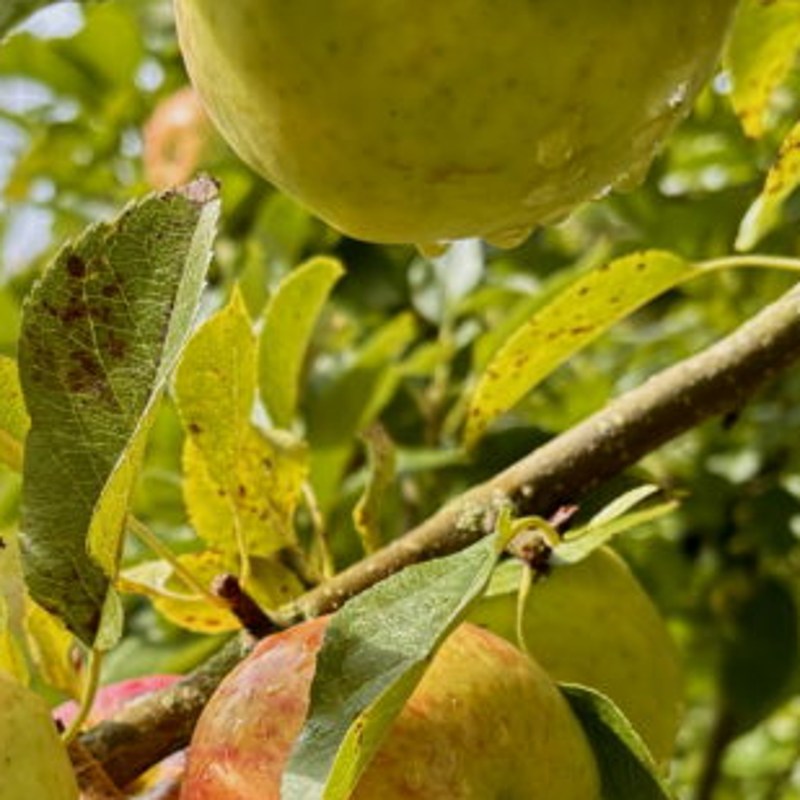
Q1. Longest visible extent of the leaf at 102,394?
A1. 6.5 centimetres

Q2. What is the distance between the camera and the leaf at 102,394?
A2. 40.0 centimetres

